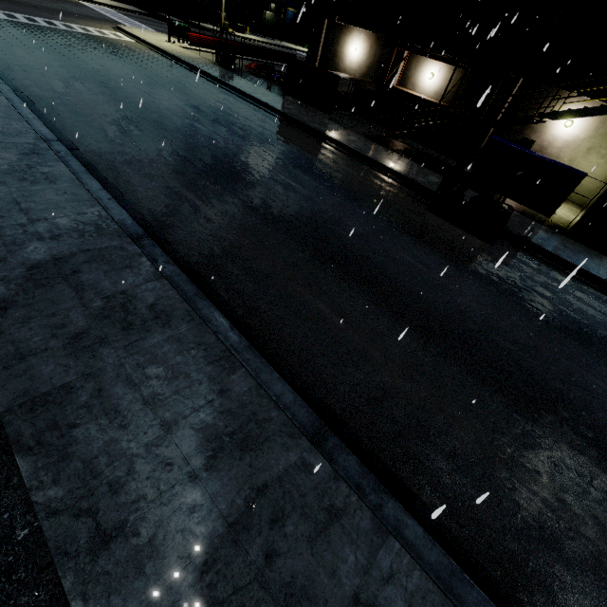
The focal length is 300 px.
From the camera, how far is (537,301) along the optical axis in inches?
337

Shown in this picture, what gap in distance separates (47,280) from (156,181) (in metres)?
4.70

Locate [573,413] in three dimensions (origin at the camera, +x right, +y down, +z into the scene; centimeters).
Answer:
(510, 207, 573)

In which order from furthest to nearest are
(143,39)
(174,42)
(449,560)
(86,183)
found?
(174,42)
(143,39)
(86,183)
(449,560)

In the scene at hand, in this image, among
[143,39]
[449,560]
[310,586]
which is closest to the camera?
[310,586]

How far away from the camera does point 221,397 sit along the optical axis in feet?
13.3

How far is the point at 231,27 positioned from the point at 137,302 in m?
70.1

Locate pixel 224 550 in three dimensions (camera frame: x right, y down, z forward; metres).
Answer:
(-0.77, 2.39, 2.93)

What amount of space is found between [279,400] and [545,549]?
388cm

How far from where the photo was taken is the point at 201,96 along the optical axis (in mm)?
16172

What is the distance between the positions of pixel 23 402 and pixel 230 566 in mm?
2903

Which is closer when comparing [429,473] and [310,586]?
[310,586]

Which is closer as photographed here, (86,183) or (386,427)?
(386,427)

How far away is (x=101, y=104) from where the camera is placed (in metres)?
11.7

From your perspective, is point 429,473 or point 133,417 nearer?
point 133,417

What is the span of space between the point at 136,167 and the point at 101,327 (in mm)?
6344

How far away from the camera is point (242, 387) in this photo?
4219 millimetres

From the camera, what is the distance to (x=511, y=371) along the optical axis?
618cm

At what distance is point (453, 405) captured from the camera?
5.20 meters

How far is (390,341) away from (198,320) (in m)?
3.59

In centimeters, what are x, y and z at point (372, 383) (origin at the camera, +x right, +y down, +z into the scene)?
(116, 135, 512)

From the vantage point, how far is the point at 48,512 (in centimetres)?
284

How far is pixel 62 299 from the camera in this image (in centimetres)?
457
